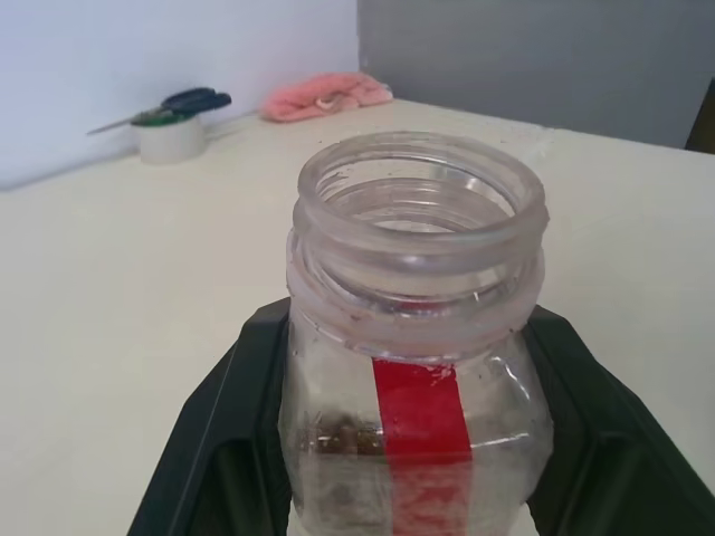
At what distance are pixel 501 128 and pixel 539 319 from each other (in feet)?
1.92

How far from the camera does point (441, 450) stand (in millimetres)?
60

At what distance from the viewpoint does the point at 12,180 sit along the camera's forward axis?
47.8 centimetres

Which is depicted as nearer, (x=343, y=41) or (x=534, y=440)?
(x=534, y=440)

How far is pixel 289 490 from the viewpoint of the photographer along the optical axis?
0.07 meters

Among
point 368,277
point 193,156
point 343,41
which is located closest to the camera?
point 368,277

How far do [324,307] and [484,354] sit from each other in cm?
2.5

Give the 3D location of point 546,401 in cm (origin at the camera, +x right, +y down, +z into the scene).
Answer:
(2.9, 2.0, 6.6)

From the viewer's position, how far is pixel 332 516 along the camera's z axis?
6.8 centimetres

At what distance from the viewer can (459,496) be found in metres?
0.06

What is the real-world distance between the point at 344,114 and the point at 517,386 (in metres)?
0.67

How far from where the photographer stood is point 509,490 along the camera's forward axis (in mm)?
66

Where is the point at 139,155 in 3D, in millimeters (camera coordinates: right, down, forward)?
(-278, -145, 555)

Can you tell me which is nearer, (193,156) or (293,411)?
(293,411)

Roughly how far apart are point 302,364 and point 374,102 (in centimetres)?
71.7

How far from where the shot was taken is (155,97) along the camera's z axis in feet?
1.83

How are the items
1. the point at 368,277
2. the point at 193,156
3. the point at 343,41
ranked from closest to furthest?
the point at 368,277 → the point at 193,156 → the point at 343,41

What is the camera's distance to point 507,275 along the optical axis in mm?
64

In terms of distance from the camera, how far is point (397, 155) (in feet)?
0.25

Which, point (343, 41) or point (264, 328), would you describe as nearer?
point (264, 328)

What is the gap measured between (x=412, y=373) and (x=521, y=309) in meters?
0.02

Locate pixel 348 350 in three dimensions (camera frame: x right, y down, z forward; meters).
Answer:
(-0.001, 0.012, 0.066)
